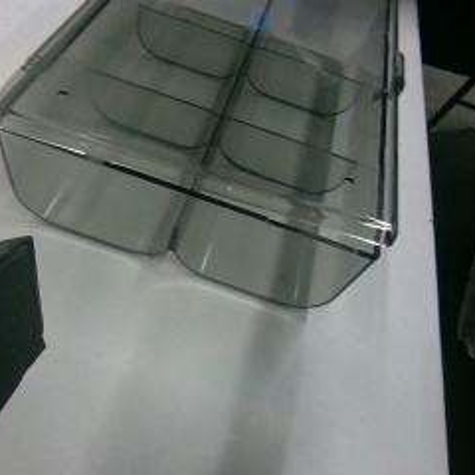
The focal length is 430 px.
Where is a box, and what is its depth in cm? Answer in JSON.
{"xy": [206, 149], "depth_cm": 18.4}
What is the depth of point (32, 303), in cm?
8.5
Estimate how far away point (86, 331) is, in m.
0.14
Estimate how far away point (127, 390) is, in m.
0.14
